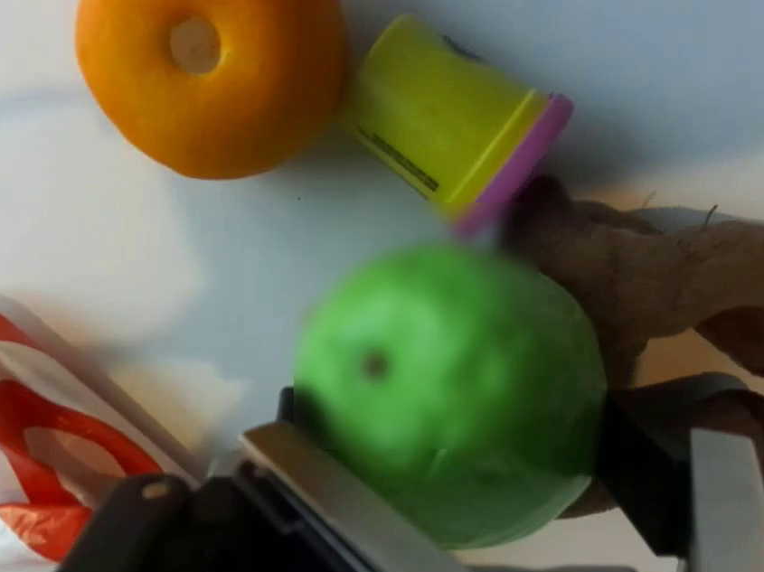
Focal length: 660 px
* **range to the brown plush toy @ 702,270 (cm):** 17
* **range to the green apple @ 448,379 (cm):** 13
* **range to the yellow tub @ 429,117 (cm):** 18
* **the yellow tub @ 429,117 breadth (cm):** 4
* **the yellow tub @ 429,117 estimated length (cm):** 6
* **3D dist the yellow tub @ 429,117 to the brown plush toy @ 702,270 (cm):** 8
